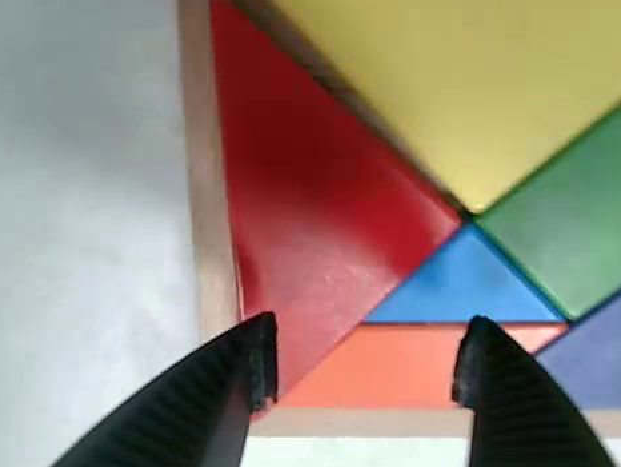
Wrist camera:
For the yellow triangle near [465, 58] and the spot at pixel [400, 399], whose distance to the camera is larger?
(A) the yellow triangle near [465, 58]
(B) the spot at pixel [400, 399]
B

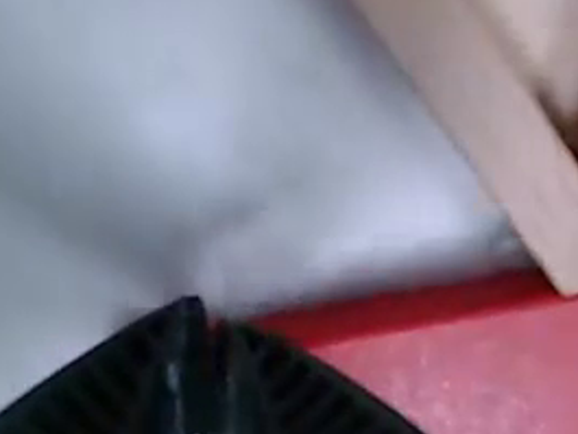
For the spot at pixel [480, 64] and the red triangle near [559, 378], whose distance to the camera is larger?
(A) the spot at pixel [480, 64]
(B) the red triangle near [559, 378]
B

